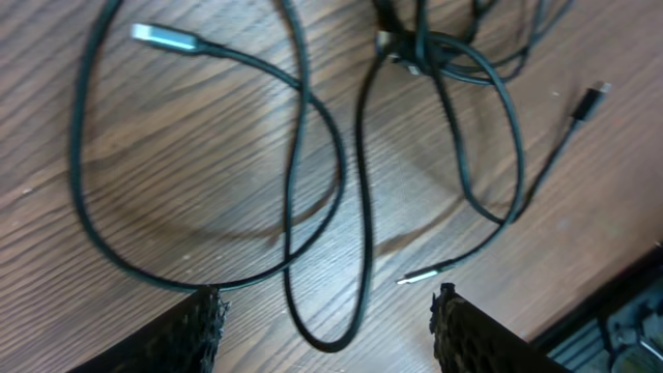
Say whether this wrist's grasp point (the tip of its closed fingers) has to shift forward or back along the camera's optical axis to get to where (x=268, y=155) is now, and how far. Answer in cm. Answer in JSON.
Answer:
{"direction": "forward", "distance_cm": 10.9}

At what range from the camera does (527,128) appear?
10.05 inches

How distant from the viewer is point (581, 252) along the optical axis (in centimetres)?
32.0

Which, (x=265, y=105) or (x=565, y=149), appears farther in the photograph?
(x=565, y=149)

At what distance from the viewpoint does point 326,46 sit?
0.194 m

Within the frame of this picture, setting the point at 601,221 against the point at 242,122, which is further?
the point at 601,221

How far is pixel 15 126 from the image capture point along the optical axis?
0.164 m

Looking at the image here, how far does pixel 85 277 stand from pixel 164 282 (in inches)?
1.74

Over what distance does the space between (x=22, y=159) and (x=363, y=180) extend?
18.7cm

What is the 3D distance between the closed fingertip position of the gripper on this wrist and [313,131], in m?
0.132

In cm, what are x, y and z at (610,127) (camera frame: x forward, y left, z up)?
(28.0, -23.3, 5.0)

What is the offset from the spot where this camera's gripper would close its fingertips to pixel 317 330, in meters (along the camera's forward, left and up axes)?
(0.162, 0.011, -0.076)

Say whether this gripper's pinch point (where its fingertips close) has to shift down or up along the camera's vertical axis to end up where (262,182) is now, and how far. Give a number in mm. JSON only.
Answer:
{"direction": "up", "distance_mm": 36}

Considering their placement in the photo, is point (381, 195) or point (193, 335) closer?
point (193, 335)

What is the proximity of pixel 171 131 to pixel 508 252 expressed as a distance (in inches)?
10.93

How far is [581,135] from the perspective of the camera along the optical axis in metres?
0.273

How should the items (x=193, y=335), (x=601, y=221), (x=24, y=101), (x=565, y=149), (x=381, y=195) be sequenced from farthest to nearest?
(x=601, y=221) → (x=565, y=149) → (x=381, y=195) → (x=24, y=101) → (x=193, y=335)

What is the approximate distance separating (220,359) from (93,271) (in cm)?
10.5

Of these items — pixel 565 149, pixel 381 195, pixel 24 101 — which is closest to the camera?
pixel 24 101

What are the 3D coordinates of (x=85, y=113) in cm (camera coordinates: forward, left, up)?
(17.1, 12.7, 3.8)

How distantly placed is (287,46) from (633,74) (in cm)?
27.9

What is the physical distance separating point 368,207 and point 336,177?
0.105 feet

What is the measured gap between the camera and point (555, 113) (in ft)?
0.848

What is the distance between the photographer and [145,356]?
61 millimetres

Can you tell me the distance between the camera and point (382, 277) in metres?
0.260

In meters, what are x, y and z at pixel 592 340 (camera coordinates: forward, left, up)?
(0.341, -0.265, -0.157)

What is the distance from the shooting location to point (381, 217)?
9.52 inches
